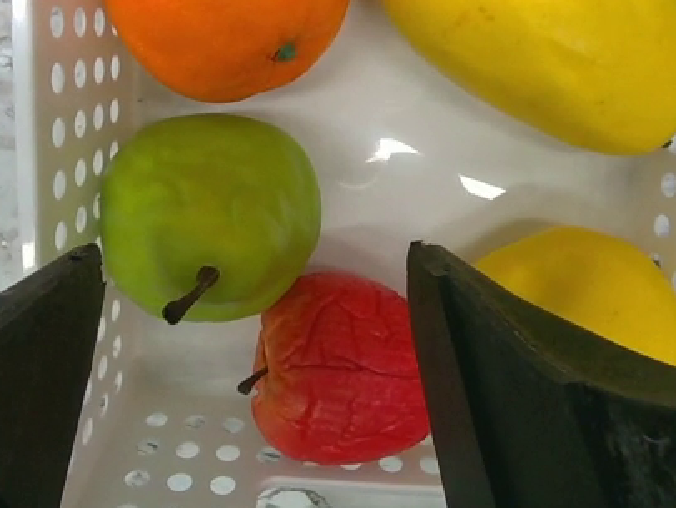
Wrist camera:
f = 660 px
If you rotated the image a full 360 degrees, which side of the green fruit at x=208, y=195 would the yellow mango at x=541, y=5 be on, right or left? Answer: right
For someone behind the camera facing the same way, is the yellow mango on their right-hand side? Answer: yes
